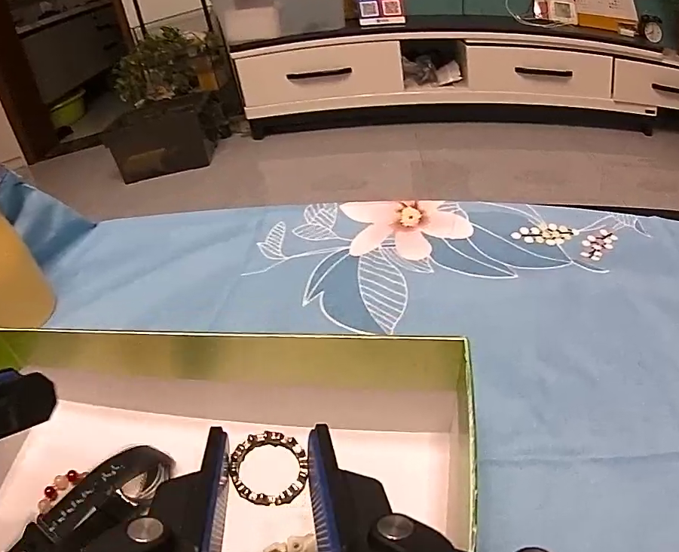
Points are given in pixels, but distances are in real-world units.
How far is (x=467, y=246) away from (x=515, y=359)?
119 millimetres

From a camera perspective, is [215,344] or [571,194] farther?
[571,194]

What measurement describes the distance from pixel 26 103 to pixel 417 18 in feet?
7.016

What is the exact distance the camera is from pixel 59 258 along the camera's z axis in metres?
0.420

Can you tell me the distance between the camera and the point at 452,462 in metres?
0.204

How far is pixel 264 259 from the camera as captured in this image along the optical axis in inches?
14.83

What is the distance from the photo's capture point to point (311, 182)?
4.836 ft

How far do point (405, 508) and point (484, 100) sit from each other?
1.686 metres

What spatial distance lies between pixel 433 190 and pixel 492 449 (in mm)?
1198

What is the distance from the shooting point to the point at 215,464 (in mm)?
99

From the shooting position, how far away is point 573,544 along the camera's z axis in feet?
0.577

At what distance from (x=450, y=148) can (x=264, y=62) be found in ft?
2.378

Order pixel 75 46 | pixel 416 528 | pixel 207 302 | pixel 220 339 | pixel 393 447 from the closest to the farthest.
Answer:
pixel 416 528 < pixel 220 339 < pixel 393 447 < pixel 207 302 < pixel 75 46

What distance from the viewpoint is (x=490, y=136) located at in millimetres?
1616

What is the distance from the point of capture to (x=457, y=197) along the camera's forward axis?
131.1 centimetres

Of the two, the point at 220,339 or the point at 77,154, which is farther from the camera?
the point at 77,154

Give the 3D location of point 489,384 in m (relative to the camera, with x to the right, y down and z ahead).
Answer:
(0.090, 0.062, 0.258)

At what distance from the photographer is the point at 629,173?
1371 mm

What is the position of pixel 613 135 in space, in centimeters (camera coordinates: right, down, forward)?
(113.1, -59.0, 159.9)

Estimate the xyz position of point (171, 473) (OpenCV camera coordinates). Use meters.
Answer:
(-0.090, 0.108, 0.225)

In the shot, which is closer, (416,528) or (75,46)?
(416,528)

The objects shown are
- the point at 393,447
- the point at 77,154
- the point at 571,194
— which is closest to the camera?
the point at 393,447

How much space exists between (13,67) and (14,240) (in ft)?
8.226
